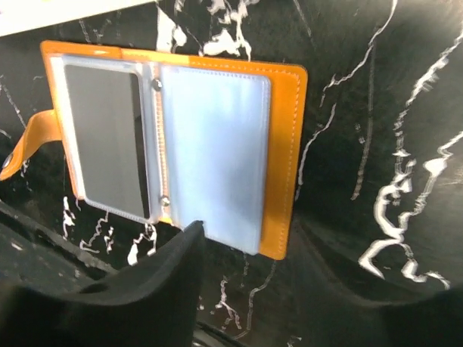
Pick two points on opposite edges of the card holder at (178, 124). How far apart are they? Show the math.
Actual size: about 10.0 cm
Opposite edges: (141, 221), (168, 54)
Size in the image = sqrt((168 - 141)^2 + (221 - 54)^2) = 169 px
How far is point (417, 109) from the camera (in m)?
0.138
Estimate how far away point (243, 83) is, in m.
0.146
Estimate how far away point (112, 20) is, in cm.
17.3
